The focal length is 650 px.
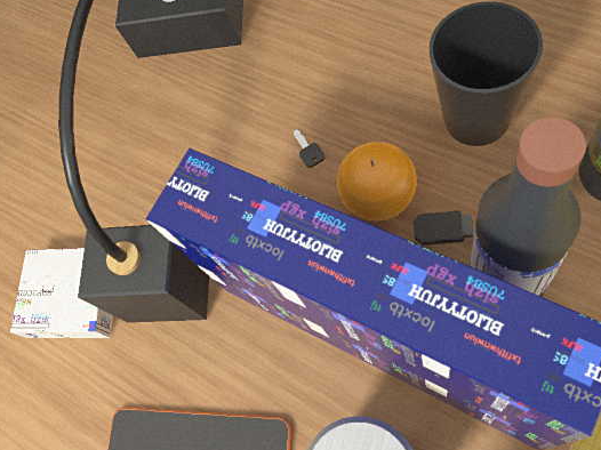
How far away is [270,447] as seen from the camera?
51.0 cm

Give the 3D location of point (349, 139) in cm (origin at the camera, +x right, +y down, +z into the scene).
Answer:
(4.5, -7.9, 60.3)

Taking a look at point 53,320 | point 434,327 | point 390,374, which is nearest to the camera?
point 434,327

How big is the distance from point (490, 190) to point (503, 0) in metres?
0.306

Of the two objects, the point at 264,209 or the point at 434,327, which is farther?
the point at 264,209

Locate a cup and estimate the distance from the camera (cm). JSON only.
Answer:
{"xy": [483, 62], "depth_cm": 55.7}

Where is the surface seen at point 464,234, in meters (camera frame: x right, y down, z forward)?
(0.136, 0.008, 0.540)

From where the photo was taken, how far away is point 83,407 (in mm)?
560

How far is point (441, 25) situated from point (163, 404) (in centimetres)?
38.3

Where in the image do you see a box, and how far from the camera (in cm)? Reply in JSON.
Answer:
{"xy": [395, 303], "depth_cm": 35.9}

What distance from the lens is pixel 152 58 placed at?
684 mm

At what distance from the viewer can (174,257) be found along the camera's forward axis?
1.639 feet

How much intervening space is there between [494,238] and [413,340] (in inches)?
3.60

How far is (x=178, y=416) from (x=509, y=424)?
0.260 meters

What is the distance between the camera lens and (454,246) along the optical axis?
1.796 feet

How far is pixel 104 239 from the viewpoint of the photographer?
46.5cm

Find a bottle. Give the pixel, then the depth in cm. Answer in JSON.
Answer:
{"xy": [531, 209], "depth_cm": 35.7}

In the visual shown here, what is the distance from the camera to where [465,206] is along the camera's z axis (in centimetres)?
55.8

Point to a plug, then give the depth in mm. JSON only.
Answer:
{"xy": [442, 227], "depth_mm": 544}

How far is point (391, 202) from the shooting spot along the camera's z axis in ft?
1.717

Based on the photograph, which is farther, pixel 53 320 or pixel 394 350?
pixel 53 320
